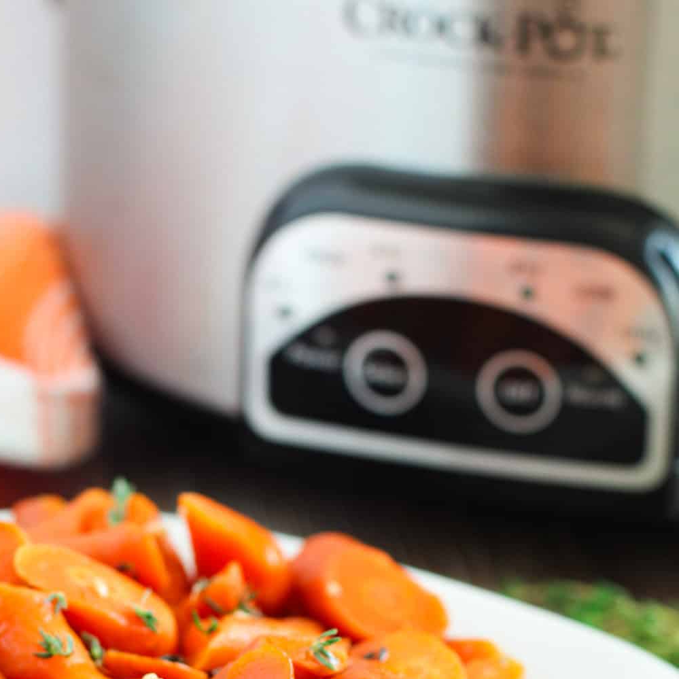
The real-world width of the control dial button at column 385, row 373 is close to 2.0 centimetres.
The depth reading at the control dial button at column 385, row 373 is 50.7 centimetres.
